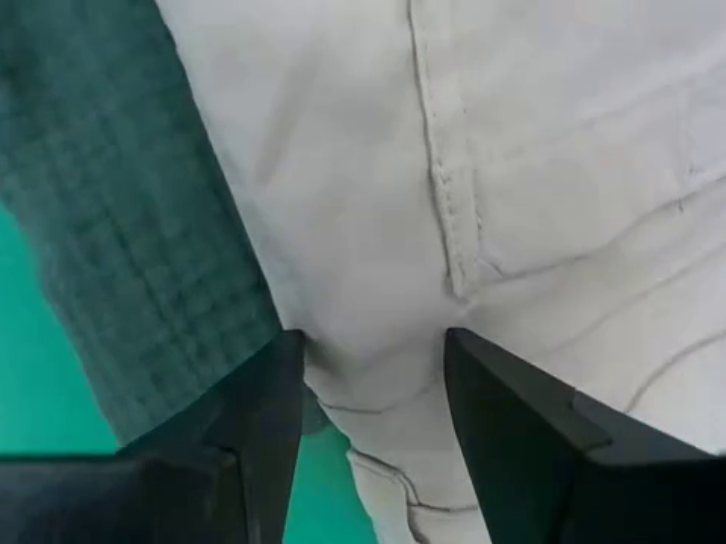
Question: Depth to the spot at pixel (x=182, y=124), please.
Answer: Approx. 11.1 centimetres.

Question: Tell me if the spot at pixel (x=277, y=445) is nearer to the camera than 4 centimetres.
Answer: Nope.

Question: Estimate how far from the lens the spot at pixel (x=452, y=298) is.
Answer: Approx. 11.5 centimetres.

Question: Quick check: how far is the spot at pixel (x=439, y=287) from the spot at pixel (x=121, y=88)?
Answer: Approx. 8.5 centimetres.

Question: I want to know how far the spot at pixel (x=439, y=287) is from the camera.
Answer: Approx. 11.4 centimetres.

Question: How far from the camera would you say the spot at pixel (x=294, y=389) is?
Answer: Approx. 9.0 centimetres.

